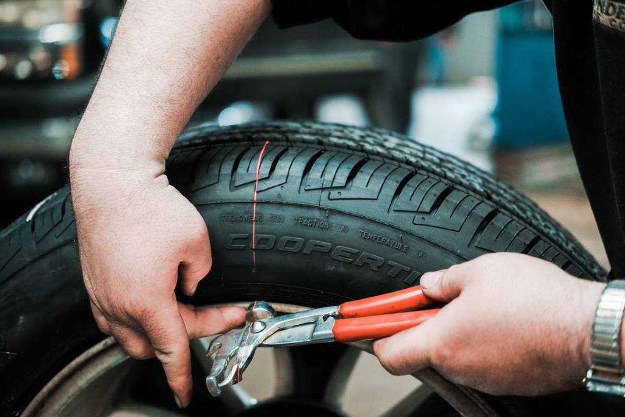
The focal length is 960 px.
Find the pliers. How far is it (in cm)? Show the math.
Position in the image: (313, 329)
Endpoints: (206, 355), (431, 301)
Size in the image = √((431 - 206)² + (355 - 301)²) = 231 px
True size ≈ 17.0 cm
Depth = focal length · true size / size in the image = 960 · 17.0 / 231 = 70.6 cm
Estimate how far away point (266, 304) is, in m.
0.756
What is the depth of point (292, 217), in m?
0.758
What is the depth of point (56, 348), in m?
0.776
